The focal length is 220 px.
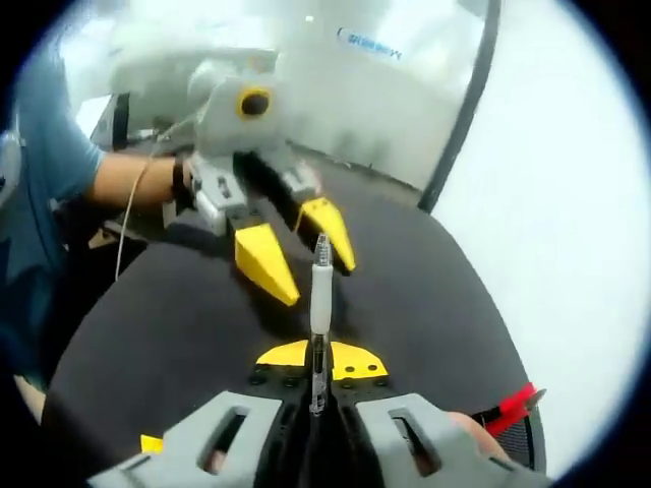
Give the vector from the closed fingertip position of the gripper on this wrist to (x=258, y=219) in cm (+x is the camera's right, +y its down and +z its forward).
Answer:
(-5.1, -7.0, 0.2)

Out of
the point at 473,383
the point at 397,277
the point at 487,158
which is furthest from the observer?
the point at 487,158

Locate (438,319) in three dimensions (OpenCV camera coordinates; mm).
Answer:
(187, 123, 298)

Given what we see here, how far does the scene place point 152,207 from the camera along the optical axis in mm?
226

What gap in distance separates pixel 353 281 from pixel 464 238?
494mm

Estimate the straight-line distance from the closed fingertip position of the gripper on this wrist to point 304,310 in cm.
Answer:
12.6

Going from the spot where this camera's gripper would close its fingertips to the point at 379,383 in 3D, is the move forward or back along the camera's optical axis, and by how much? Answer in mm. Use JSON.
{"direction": "back", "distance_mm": 61}

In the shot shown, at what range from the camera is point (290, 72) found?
606 millimetres

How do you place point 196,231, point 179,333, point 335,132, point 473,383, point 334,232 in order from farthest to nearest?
point 335,132
point 196,231
point 473,383
point 179,333
point 334,232

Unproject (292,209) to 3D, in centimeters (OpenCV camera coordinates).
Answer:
(-2.3, -2.5, 16.0)

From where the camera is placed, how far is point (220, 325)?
19.3 cm

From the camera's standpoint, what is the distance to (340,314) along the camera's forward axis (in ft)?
0.845

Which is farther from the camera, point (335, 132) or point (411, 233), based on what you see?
point (335, 132)

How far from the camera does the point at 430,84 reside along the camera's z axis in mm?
580

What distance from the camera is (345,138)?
0.749m

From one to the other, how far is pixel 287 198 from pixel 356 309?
179 millimetres

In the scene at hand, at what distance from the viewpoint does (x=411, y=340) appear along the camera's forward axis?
0.250m

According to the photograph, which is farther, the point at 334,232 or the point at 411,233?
the point at 411,233

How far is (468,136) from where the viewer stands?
2.019 ft

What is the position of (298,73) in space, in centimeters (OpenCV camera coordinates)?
(-8.9, -62.2, 60.8)

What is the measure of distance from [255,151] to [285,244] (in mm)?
191

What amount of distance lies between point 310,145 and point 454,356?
2.613ft

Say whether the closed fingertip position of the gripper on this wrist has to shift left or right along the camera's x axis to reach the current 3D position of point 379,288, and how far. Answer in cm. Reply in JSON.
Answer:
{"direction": "right", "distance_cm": 7.7}

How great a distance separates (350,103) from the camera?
0.667 m

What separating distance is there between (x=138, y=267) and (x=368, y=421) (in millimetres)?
294

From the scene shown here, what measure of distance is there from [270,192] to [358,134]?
0.692 meters

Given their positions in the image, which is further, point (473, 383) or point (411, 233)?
point (411, 233)
